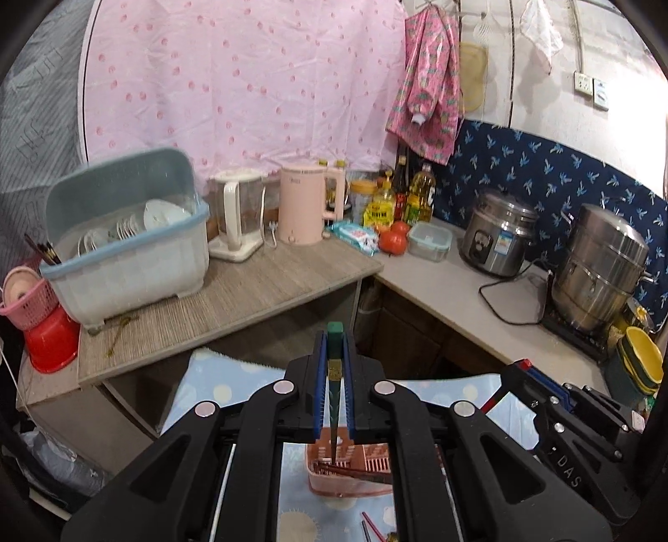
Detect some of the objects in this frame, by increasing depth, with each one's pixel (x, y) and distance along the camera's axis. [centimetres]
1. glass blender jug: [238, 199], 59.0 cm
2. silver rice cooker: [499, 230], 66.9 cm
3. pink electric kettle: [302, 213], 72.2 cm
4. clear plastic container: [426, 240], 79.2 cm
5. red tomato: [393, 243], 80.1 cm
6. red tomato: [401, 227], 84.8 cm
7. cooking oil bottle: [379, 214], 88.9 cm
8. clear plastic container: [362, 191], 90.2 cm
9. cooking oil bottle: [419, 202], 93.5 cm

